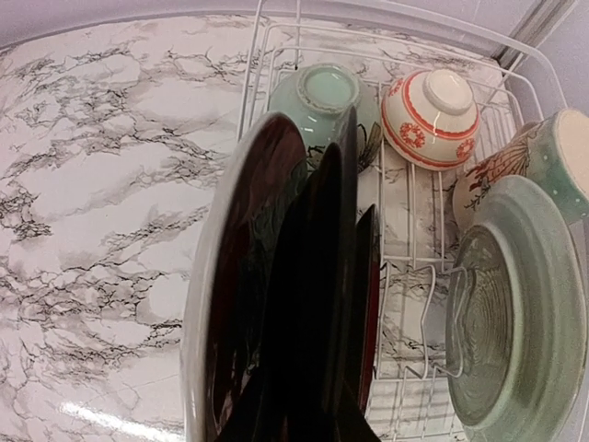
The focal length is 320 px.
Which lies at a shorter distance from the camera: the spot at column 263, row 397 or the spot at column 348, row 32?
spot at column 263, row 397
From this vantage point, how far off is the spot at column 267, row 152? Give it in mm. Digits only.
105
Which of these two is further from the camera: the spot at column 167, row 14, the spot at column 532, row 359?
spot at column 167, row 14
